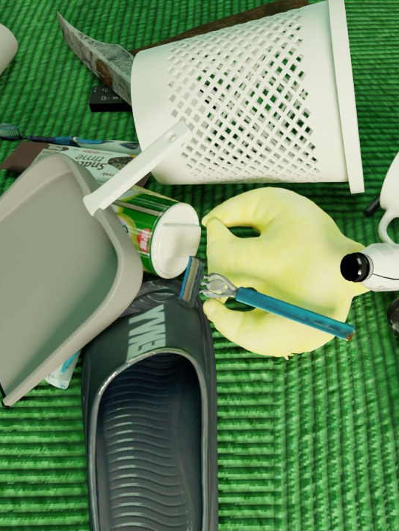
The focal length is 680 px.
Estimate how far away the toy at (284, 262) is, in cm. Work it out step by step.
Opposite edges: (287, 189), (287, 359)
Real span across the line of sight ≈ 15.1 cm
Span in the image = 359 - 189 = 170 px
Distance = focal length × real span / span in the image = 680 × 15.1 / 170 = 60.4 cm
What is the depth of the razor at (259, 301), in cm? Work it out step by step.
Opposite edges: (186, 269), (349, 340)
Real span across the line of sight ≈ 14.4 cm
Span in the image = √((349 - 186)² + (340 - 269)²) = 178 px
Distance = focal length × real span / span in the image = 680 × 14.4 / 178 = 55.0 cm
